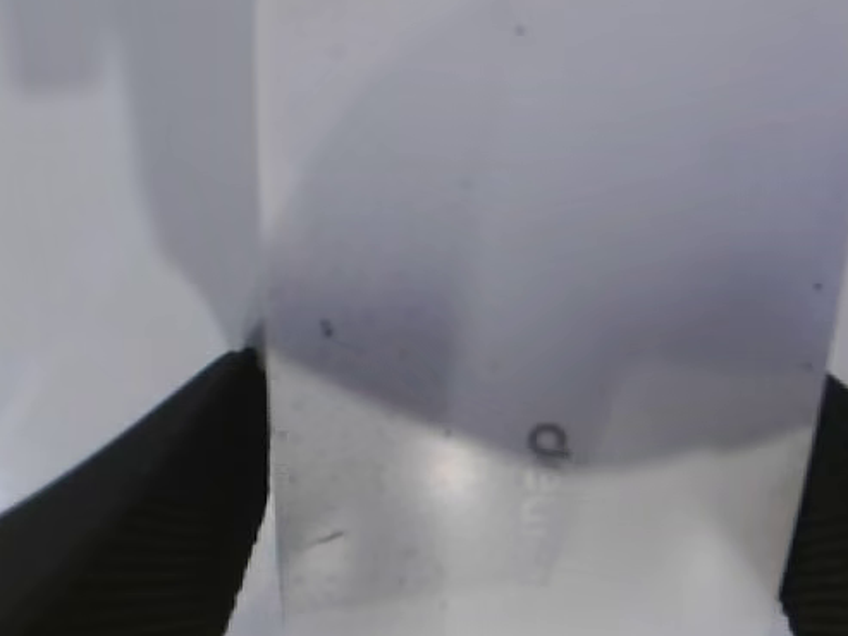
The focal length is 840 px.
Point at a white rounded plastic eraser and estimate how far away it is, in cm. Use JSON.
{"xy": [563, 188], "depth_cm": 8.8}
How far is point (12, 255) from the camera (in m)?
0.122
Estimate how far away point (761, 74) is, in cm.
8.6
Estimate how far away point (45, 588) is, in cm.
6.6
